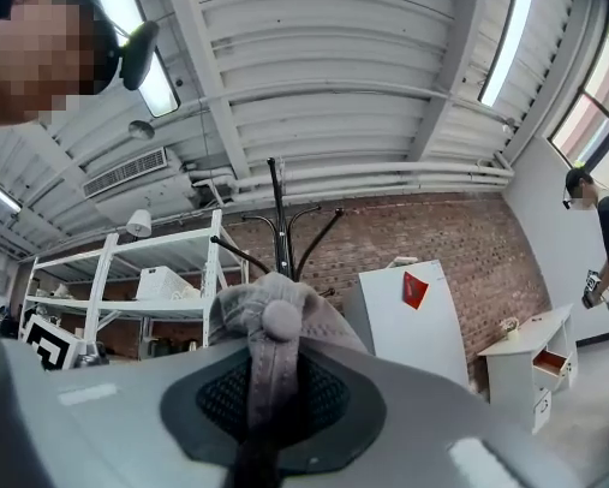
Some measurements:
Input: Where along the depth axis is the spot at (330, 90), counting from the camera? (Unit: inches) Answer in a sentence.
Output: From where the picture was taken, the spot at (330, 90) is about 49.1 in away.
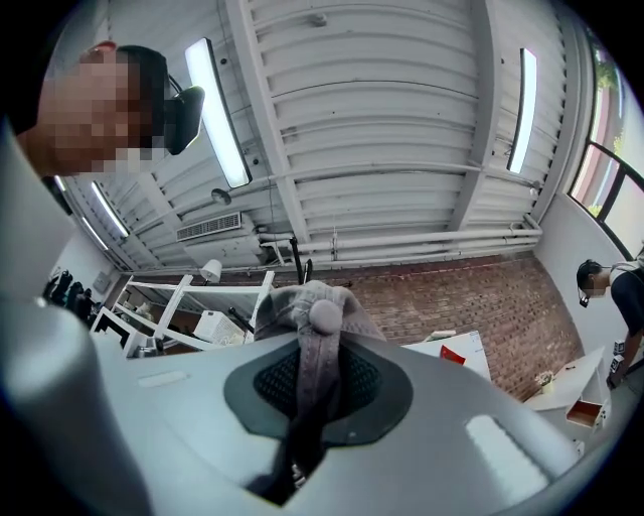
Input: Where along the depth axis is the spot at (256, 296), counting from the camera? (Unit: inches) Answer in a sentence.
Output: From where the picture was taken, the spot at (256, 296) is about 39.7 in away.
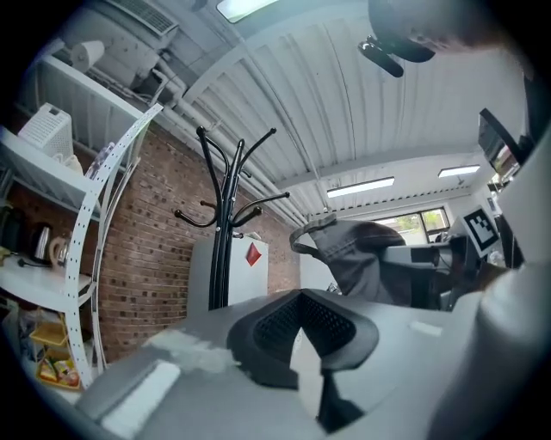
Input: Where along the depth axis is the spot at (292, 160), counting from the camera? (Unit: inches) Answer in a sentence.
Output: From where the picture was taken, the spot at (292, 160) is about 76.1 in away.
